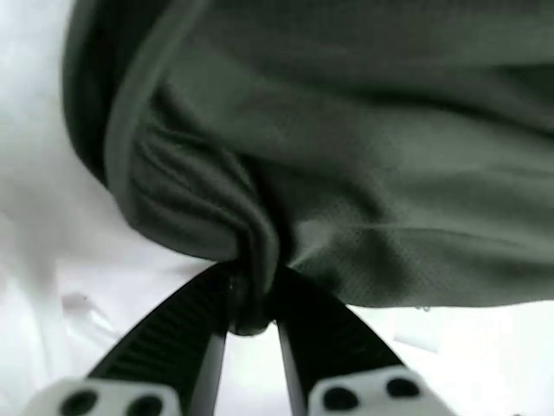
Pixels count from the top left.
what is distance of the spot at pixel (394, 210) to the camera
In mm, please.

107mm

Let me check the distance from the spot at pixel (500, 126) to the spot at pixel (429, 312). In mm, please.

69mm

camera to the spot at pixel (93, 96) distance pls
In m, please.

0.090m

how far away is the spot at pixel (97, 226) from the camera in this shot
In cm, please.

11.2cm

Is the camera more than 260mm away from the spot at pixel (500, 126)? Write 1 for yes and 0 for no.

0

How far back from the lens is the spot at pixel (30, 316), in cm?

12.6cm

